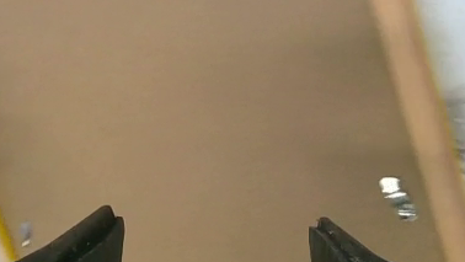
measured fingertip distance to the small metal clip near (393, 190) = 12.2 cm.
